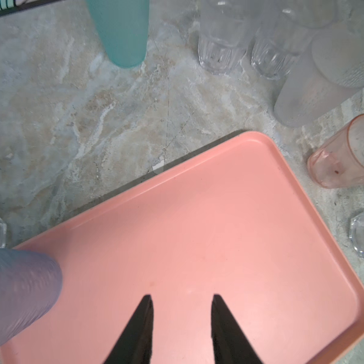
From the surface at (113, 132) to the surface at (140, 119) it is 1.6 inches.
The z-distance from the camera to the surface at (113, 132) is 11.1 inches.
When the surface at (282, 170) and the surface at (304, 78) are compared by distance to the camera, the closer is the surface at (304, 78).
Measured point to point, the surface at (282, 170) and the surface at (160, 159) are 6.7 inches apart.
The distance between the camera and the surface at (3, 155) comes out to 10.3 inches.
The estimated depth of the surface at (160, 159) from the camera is 11.0 inches.
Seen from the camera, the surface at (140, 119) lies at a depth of 11.5 inches.
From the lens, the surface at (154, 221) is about 10.1 inches away.
